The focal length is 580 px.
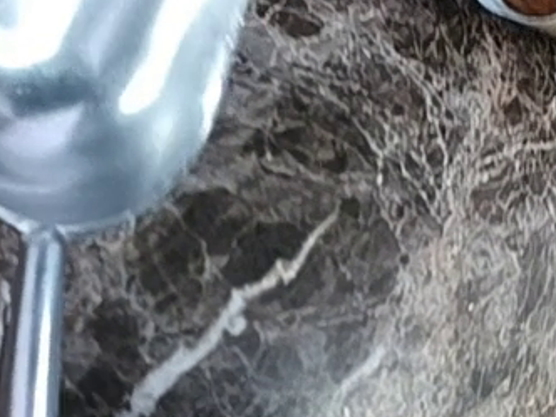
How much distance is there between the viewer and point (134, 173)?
95mm

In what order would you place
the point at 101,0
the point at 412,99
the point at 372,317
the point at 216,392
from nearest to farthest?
the point at 101,0
the point at 216,392
the point at 372,317
the point at 412,99

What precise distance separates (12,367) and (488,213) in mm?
140

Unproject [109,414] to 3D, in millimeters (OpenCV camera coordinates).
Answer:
(-33, 41, 106)

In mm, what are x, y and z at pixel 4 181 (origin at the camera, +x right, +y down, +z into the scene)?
(-43, -4, 83)

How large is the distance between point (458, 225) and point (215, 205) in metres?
0.075

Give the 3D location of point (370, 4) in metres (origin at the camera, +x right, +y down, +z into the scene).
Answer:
(0.028, -0.061, 0.163)

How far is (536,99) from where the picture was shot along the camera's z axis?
0.638ft

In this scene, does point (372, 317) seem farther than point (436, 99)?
No

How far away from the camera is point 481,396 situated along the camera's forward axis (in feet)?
0.504

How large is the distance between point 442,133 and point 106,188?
109mm

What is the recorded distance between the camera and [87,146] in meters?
0.091

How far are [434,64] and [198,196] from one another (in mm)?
91

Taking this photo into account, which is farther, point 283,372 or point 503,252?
point 503,252

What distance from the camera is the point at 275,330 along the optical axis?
12.7 centimetres

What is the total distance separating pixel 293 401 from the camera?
125 mm

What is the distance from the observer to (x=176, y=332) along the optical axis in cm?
11.6

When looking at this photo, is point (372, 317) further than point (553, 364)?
No

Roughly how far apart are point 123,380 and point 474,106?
13.3cm

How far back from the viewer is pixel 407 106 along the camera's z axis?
161 millimetres

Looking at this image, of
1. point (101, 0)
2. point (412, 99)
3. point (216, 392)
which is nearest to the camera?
point (101, 0)

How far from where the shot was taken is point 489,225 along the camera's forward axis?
0.168 metres

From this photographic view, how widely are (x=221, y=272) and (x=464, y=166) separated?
0.085 metres
